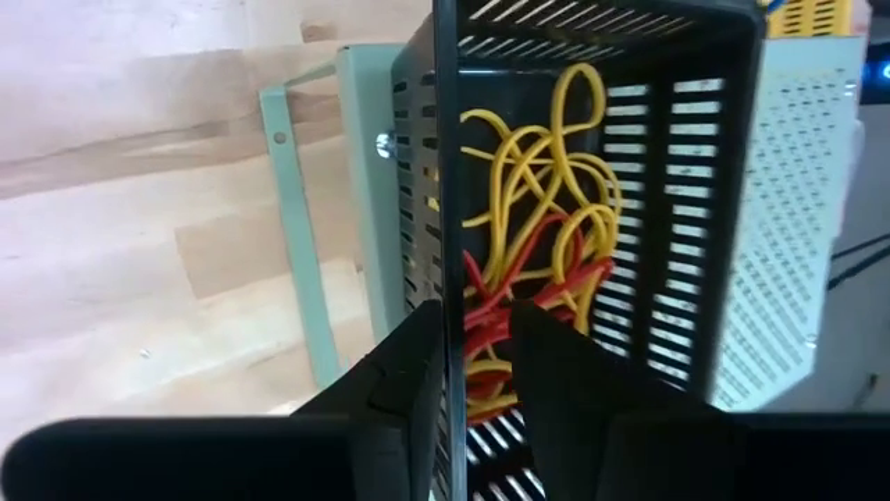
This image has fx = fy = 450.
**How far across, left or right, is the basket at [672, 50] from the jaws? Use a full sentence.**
Measured sideways from the fingers, the position of the basket at [672, 50] is 0.066 metres right.

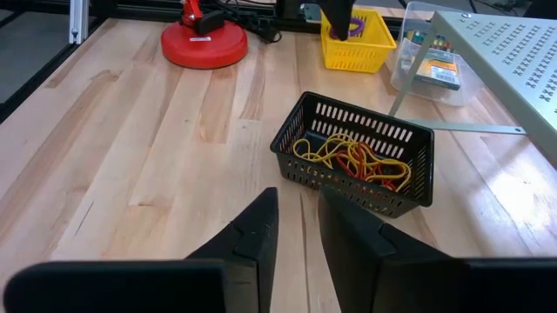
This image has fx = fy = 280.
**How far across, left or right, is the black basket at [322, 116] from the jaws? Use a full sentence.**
Measured sideways from the fingers, the position of the black basket at [322, 116] is 0.045 metres right.

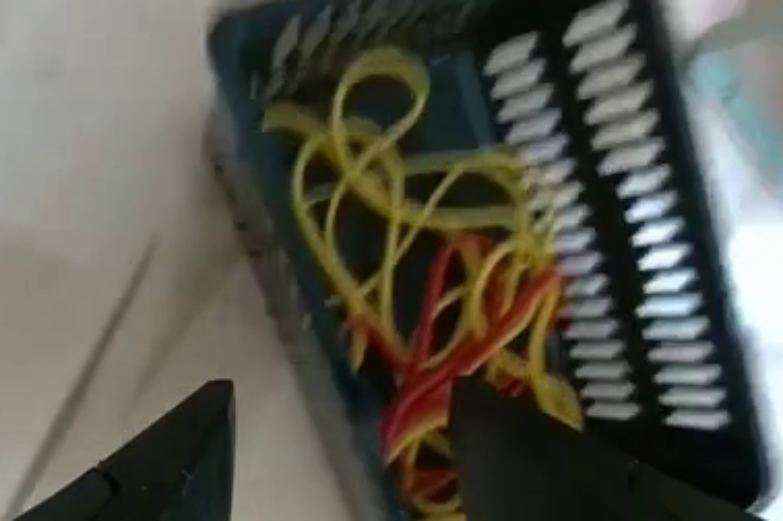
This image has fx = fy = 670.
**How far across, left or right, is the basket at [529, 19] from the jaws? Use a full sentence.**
Measured sideways from the fingers, the position of the basket at [529, 19] is 0.050 metres right.

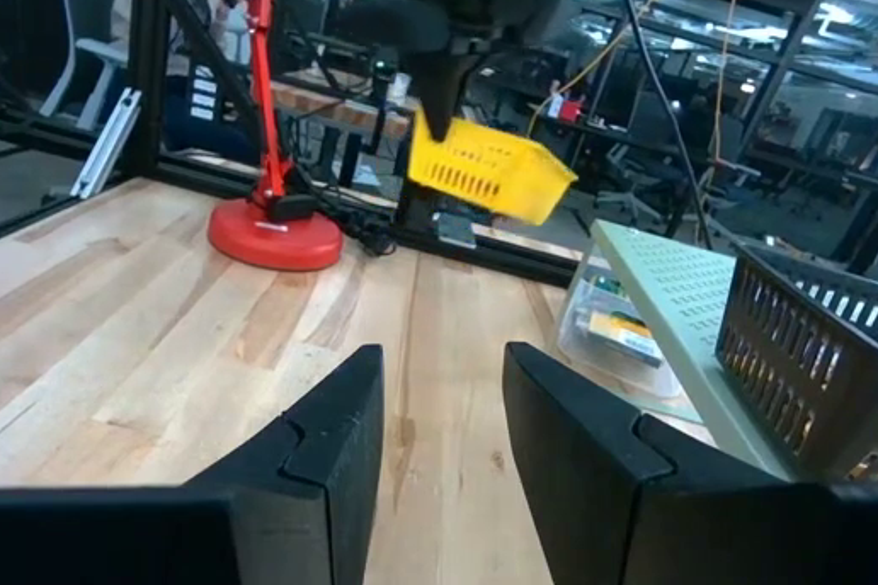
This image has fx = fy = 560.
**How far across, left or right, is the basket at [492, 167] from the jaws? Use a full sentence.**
Measured sideways from the fingers, the position of the basket at [492, 167] is 0.057 metres right.

